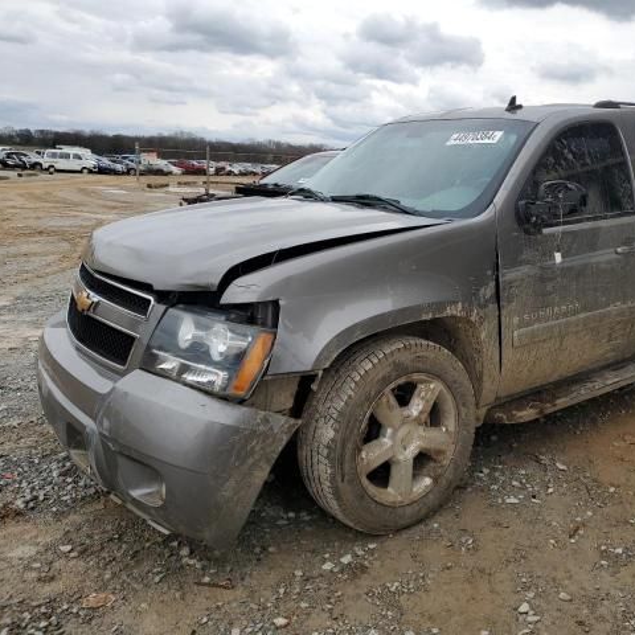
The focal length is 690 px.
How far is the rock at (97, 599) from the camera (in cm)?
250.8
